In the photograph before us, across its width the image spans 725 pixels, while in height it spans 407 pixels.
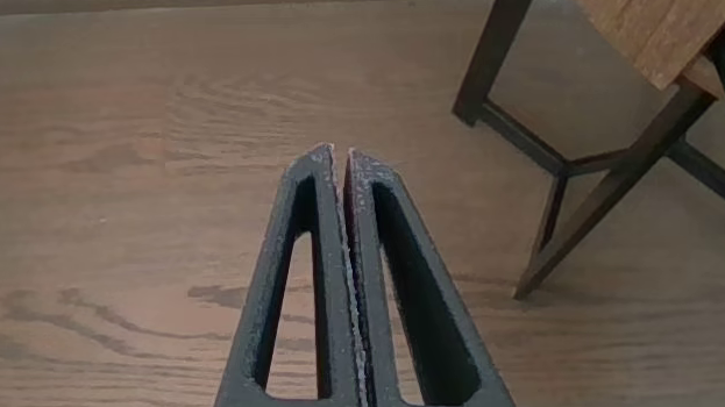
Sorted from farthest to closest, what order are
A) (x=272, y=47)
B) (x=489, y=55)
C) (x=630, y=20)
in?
(x=272, y=47) > (x=489, y=55) > (x=630, y=20)

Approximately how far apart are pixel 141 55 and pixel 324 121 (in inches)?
10.38

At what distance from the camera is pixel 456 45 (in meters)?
1.026

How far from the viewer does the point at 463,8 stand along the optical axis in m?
1.044

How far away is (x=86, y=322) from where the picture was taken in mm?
873

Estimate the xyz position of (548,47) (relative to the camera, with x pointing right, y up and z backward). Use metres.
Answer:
(0.248, 0.211, -1.050)

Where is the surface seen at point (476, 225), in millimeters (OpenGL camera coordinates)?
(136, -26, -939)

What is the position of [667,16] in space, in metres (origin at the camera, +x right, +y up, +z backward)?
(0.167, 0.103, -0.436)

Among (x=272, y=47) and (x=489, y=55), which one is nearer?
(x=489, y=55)

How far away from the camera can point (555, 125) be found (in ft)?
3.342

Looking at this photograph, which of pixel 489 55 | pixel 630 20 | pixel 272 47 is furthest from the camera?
pixel 272 47

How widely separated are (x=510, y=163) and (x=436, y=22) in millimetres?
221

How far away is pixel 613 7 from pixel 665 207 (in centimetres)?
55.5

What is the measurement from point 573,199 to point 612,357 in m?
0.194

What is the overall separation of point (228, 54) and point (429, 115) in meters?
0.278

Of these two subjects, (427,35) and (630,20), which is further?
(427,35)

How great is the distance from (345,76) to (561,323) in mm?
408

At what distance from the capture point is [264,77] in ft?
3.254

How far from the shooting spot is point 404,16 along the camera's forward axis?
3.395 feet

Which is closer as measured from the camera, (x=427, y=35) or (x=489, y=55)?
(x=489, y=55)

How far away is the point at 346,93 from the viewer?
3.252 ft

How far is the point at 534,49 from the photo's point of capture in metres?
1.046

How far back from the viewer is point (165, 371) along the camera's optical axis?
0.862 meters
